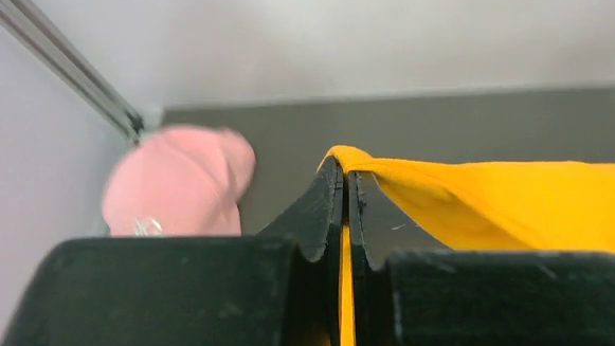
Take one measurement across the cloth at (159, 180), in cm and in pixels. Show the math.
Physical span ≈ 16.7 cm
Opposite edges: (109, 180), (249, 180)
Span in the image = 249 − 109 = 140 px
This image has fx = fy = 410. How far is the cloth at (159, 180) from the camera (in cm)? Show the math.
Depth = focal length × physical span / span in the image = 410 × 16.7 / 140 = 48.9 cm
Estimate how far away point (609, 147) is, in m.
0.546
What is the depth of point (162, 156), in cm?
49.2
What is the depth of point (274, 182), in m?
0.570
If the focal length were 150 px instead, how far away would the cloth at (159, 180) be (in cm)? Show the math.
Depth = focal length × physical span / span in the image = 150 × 16.7 / 140 = 17.9 cm
